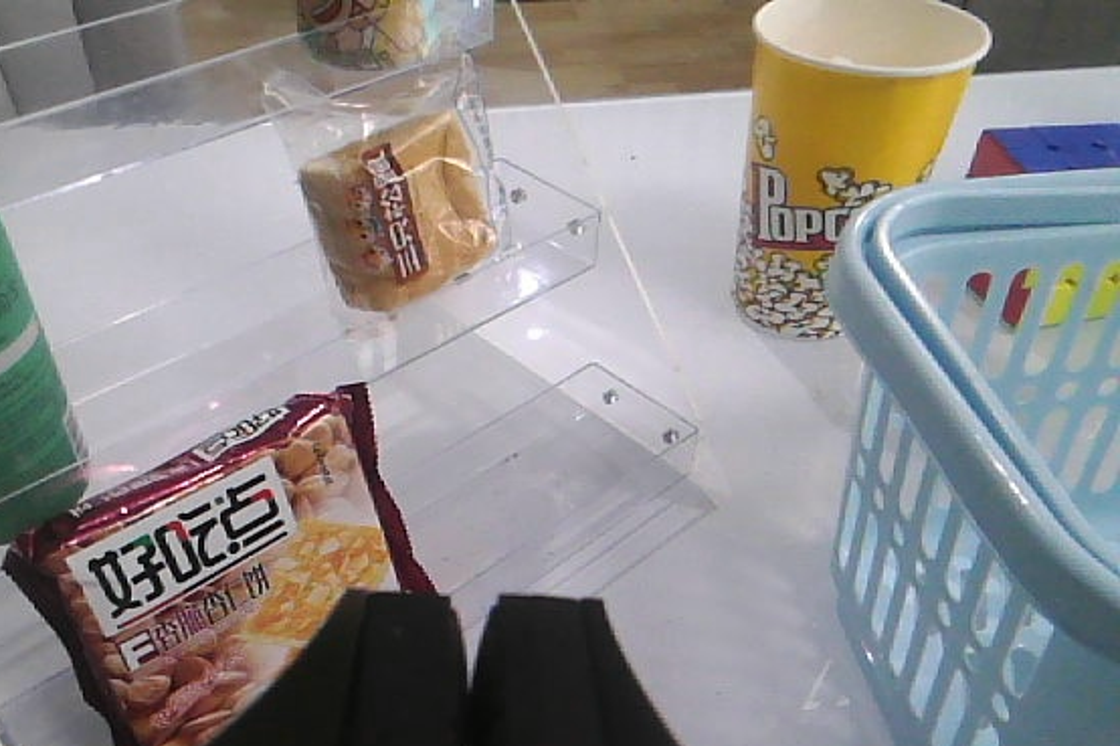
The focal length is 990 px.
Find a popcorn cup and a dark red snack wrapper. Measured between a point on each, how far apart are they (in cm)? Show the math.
Popcorn cup: at (858, 79), depth: about 49.6 cm
Dark red snack wrapper: at (187, 581), depth: about 36.3 cm
Difference in the image plane: about 37.5 cm
Depth difference = 49.6 - 36.3 = 13.3 cm
Straight-line distance = sqrt(difference in the image plane^2 + depth difference^2) = sqrt(37.5^2 + 13.3^2) = 39.8 cm
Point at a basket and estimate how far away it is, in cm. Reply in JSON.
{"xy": [973, 292], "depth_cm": 40.6}
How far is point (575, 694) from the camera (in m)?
0.10
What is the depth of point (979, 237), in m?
0.39
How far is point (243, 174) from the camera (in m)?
0.80
